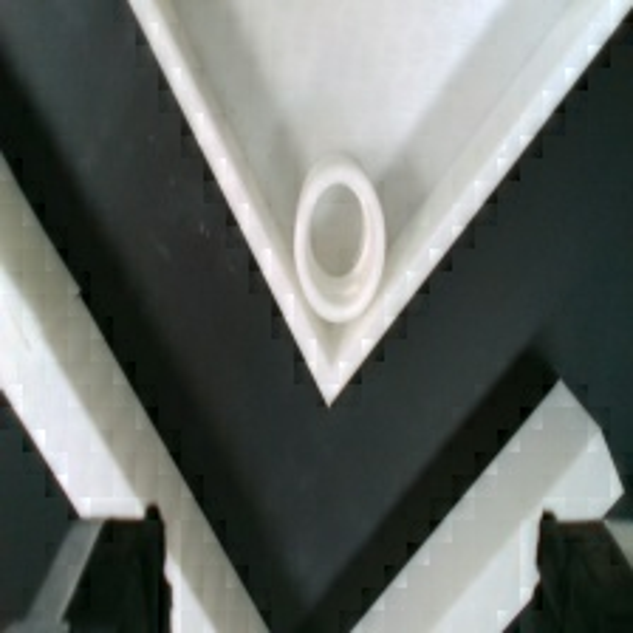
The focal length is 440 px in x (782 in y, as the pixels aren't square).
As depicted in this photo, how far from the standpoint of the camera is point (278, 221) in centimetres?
17.9

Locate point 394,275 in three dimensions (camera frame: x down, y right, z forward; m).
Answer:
(-0.007, 0.026, 0.160)

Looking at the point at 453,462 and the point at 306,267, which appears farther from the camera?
the point at 453,462

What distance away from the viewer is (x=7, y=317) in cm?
15.8

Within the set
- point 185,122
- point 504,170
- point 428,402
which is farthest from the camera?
point 428,402

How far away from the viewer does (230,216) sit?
183 millimetres

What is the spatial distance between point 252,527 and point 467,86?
14.1cm

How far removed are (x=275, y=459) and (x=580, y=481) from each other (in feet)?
0.415

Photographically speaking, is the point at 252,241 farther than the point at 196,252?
No

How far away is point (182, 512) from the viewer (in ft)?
0.591

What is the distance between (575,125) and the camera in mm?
182

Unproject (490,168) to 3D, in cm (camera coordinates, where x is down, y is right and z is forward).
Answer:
(-2.7, 5.7, 15.1)

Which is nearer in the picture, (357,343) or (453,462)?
(357,343)

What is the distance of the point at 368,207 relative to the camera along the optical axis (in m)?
0.155

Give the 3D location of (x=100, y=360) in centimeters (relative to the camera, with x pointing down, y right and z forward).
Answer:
(1.1, -8.9, 18.1)

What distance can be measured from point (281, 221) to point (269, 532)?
0.274ft

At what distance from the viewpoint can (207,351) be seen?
0.628ft

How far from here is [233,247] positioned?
185 mm

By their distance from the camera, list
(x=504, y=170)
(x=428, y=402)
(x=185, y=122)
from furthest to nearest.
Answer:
(x=428, y=402)
(x=185, y=122)
(x=504, y=170)

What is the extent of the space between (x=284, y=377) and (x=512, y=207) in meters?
0.104

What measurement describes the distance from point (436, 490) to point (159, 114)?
0.151 m

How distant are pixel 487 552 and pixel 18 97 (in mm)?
213

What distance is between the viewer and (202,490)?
0.663ft
